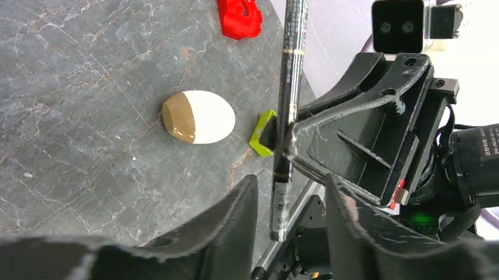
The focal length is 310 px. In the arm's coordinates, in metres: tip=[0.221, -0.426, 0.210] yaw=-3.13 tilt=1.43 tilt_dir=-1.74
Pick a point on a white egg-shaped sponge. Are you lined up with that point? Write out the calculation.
White egg-shaped sponge: at (198, 117)
Going straight down, the gripper lands at: (104, 228)
Error right in the image ≈ 0.053 m
Error up in the image ≈ 0.123 m
Image right, in the arm's axes = (cos(yaw), sin(yaw)) = (cos(-3.13), sin(-3.13)) = (-1.000, -0.012)
Image up, in the arm's axes = (-sin(yaw), cos(yaw)) = (0.012, -1.000)
Move = error right * image right + error up * image up = 0.053 * (-1.000, -0.012) + 0.123 * (0.012, -1.000) = (-0.052, -0.124) m
Goal = tip + move = (0.221, -0.426) + (-0.052, -0.124) = (0.169, -0.550) m
Distance to move = sqrt((-0.052)^2 + (-0.124)^2) = 0.134 m
Lined up (within 0.02 m)? 0.134 >= 0.02, so no
